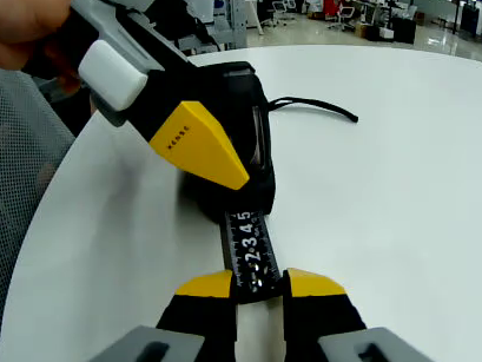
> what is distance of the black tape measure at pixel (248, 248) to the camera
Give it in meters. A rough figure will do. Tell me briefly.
The black tape measure at pixel (248, 248) is at a depth of 0.13 meters.
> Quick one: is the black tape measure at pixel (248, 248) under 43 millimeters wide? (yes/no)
Yes
